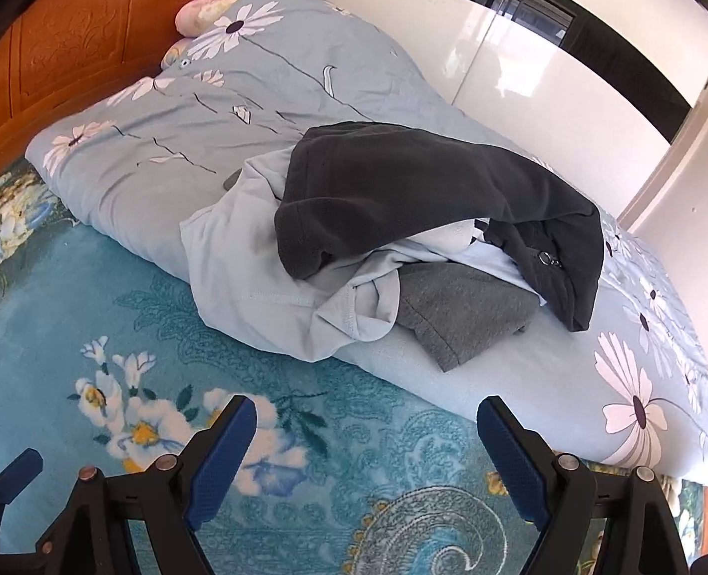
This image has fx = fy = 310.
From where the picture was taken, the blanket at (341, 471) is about 0.207 meters away.
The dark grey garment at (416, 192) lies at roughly 0.244 meters from the camera.
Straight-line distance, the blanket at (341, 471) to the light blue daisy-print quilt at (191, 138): 0.480 meters.
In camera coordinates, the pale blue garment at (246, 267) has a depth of 0.229 meters.
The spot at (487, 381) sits 0.246 meters from the camera.
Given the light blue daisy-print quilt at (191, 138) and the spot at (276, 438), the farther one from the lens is the light blue daisy-print quilt at (191, 138).
